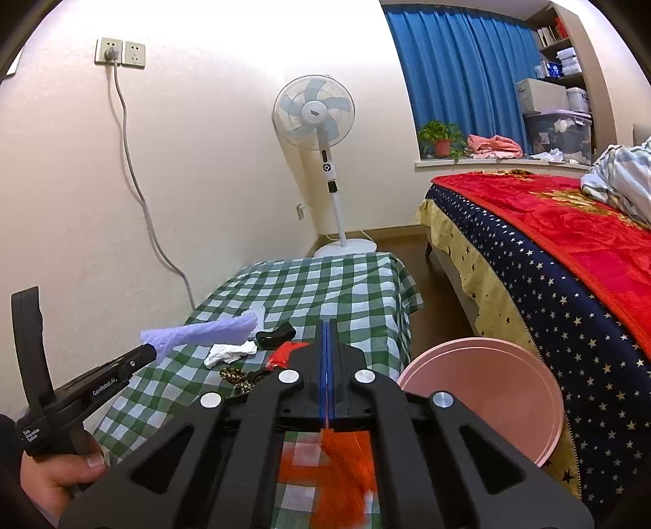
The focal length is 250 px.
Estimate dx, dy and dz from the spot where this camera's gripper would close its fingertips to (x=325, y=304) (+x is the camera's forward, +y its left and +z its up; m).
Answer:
(0.358, 0.000, -0.036)

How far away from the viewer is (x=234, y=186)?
31.60 inches

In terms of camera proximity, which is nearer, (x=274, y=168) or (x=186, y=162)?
(x=186, y=162)

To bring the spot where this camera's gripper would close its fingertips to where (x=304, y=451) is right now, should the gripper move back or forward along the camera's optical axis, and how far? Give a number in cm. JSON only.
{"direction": "forward", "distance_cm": 9.6}

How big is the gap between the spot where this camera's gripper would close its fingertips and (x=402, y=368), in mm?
281

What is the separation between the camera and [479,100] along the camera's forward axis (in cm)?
154.8

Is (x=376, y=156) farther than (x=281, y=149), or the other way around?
(x=376, y=156)

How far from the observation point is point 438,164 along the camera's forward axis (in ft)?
4.63

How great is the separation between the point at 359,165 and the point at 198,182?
113.6cm

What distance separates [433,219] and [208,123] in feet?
2.94

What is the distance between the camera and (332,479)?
0.608 ft

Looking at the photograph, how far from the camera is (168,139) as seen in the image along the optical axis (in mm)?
486

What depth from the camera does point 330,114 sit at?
1144mm

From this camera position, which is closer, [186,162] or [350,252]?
[186,162]

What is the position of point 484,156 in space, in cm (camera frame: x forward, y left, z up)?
(135.8, -110.8, 77.7)

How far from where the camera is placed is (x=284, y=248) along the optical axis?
1.19 m

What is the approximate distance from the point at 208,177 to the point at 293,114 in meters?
0.73

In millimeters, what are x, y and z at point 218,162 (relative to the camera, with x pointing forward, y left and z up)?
(708, 346, 339)

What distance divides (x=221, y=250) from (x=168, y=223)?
0.748 ft

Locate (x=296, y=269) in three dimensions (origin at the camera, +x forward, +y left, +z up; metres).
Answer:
(0.677, 0.079, -0.006)

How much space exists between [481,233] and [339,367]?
55.1 cm

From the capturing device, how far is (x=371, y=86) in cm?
125.7

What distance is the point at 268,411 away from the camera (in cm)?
6.1

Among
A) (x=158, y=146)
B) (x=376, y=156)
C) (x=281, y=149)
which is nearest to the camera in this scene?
(x=158, y=146)

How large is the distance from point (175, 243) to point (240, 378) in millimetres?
389

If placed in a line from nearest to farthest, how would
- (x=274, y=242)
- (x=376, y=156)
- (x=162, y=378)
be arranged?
(x=162, y=378), (x=274, y=242), (x=376, y=156)

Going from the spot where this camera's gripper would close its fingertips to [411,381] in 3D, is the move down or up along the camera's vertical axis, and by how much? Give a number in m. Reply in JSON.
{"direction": "down", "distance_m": 0.125}
